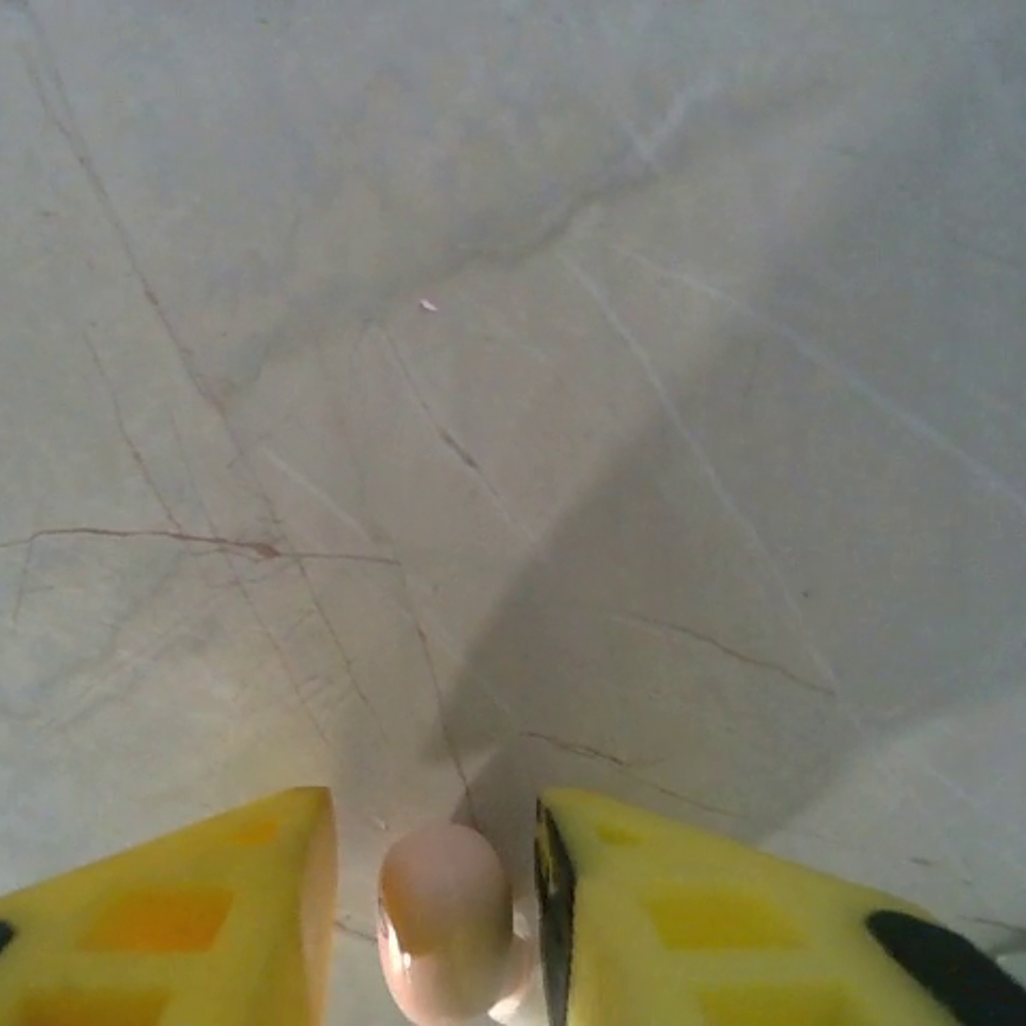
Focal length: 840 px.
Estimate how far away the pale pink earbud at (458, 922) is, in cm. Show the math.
Real size: about 1.6 cm
Edge pixels: (379, 957), (512, 899)
Size in the image = sqrt((512 - 379)^2 + (957 - 899)^2) = 145 px
Distance = focal length * real size / size in the image = 840 * 1.6 / 145 = 9.3 cm
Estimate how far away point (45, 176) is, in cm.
8.3
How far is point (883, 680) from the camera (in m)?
0.088
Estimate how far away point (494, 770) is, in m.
0.095
